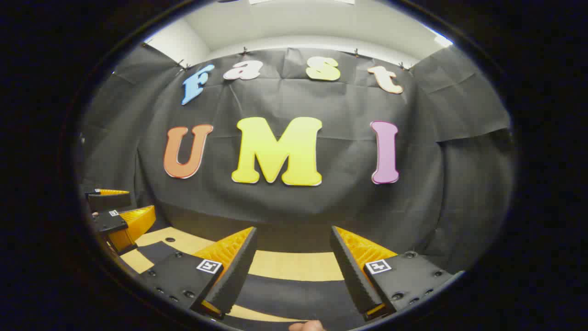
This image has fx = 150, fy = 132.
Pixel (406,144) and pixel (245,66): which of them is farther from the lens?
pixel (245,66)

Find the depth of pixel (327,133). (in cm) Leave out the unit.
55.9

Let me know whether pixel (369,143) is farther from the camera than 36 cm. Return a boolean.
True

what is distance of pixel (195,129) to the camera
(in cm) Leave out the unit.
56.8

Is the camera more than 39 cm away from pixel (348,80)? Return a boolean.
True

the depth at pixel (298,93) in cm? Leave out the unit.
61.0

